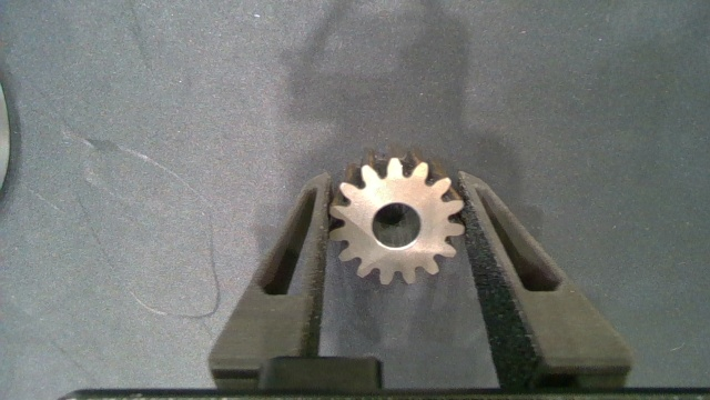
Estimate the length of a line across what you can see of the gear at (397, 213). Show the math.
Physical span ≈ 3.6 cm
Endpoints: (397, 158), (397, 270)
Apparent span = 270 - 158 = 112 px
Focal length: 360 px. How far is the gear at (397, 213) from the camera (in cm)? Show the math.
Distance = focal length · physical span / apparent span = 360 · 3.6 / 112 = 11.6 cm
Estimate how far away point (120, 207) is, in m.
0.139
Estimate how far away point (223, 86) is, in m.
0.121
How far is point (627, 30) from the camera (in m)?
0.111
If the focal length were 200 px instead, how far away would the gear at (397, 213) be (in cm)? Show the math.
Distance = focal length · physical span / apparent span = 200 · 3.6 / 112 = 6.4 cm
